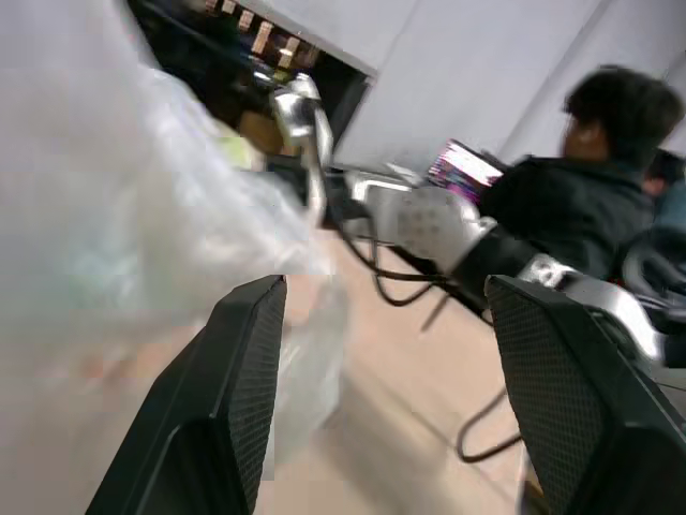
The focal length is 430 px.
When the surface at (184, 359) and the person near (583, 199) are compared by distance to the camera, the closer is the surface at (184, 359).
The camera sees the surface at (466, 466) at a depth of 371 mm.
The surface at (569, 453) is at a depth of 66 mm.
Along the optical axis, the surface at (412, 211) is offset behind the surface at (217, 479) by 269 mm.
